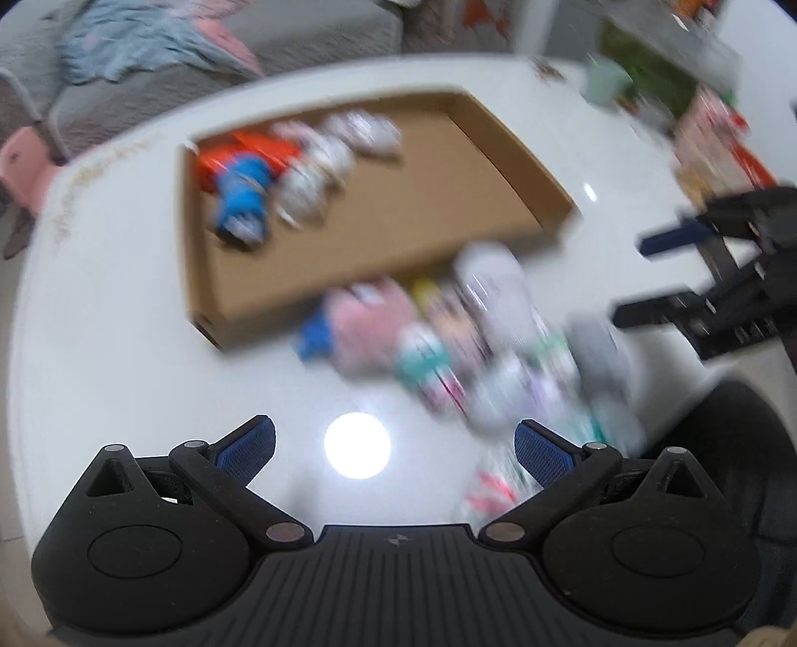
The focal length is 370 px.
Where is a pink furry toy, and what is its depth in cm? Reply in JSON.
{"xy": [355, 329], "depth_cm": 22.6}
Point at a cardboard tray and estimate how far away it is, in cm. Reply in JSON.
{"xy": [463, 182], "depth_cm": 35.2}
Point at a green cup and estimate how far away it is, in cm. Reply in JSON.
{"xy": [607, 79], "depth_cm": 43.8}
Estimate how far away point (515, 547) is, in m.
0.055
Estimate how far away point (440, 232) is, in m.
0.320
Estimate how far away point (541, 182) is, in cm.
30.8
